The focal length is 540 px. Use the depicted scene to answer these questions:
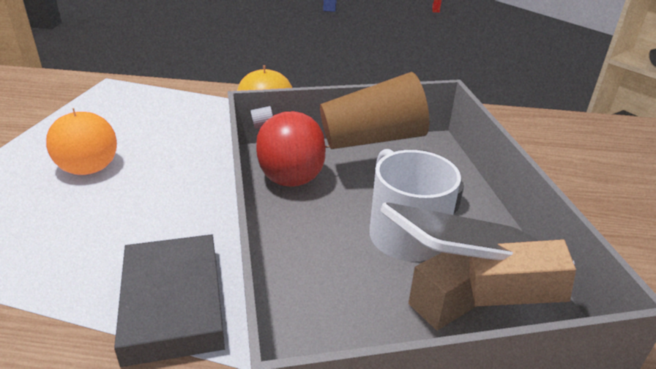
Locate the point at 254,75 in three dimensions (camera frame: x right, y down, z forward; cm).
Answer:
(-9.6, -14.2, 70.6)

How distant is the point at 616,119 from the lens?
2.606 feet

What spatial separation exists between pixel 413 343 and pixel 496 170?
0.317m

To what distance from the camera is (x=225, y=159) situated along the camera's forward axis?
668 millimetres

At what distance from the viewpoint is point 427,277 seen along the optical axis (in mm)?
444

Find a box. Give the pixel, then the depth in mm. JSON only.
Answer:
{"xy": [442, 288], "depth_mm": 433}

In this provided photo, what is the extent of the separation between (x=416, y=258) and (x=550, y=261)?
14.9cm

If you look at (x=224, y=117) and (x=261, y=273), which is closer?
(x=261, y=273)

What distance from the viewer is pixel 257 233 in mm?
551

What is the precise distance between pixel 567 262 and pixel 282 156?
0.968 ft

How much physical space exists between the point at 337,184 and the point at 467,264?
0.694 feet

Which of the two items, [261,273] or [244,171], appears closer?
[261,273]

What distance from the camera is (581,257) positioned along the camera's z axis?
1.558ft

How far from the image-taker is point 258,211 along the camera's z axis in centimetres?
58.1

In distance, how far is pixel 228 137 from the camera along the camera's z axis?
2.336 ft

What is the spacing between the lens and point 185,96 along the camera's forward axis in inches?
31.69

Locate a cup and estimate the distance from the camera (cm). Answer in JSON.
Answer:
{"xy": [377, 113], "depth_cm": 57.3}

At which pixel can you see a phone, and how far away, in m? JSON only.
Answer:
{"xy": [455, 232], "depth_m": 0.411}

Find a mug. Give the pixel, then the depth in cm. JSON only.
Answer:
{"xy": [411, 180], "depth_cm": 56.3}

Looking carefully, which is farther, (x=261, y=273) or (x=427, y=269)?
(x=261, y=273)

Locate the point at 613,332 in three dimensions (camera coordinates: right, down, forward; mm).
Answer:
(204, 106, 386)
